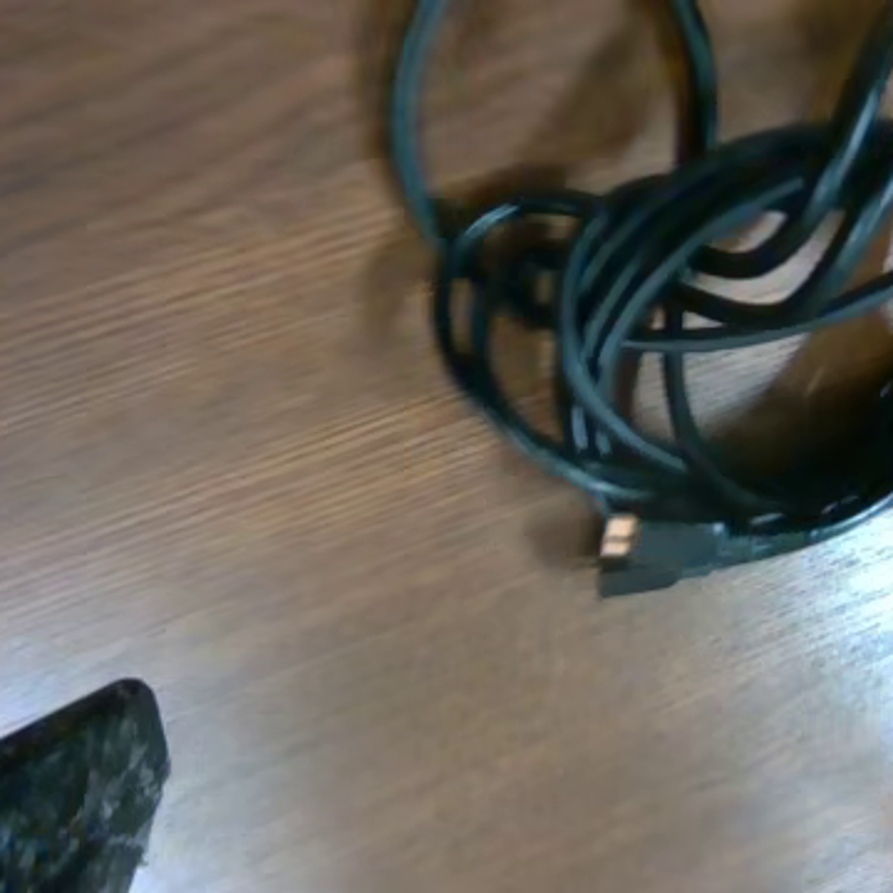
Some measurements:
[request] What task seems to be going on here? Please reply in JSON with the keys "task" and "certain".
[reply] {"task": "possibly approaching or picking up a coiled cable", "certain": false}
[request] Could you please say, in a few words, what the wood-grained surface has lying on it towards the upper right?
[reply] A coiled black cable.
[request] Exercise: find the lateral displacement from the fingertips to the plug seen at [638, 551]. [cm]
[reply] 1.8 centimetres to the right
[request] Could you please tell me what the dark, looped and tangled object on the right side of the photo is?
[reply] It is a coiled black cable with a connector at its end.
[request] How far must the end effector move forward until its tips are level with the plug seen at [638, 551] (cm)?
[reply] 8.5 centimetres
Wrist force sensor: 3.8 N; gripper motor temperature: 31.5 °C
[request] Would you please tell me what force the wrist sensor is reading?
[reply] The wrist force sensor is reading 3.8 N.
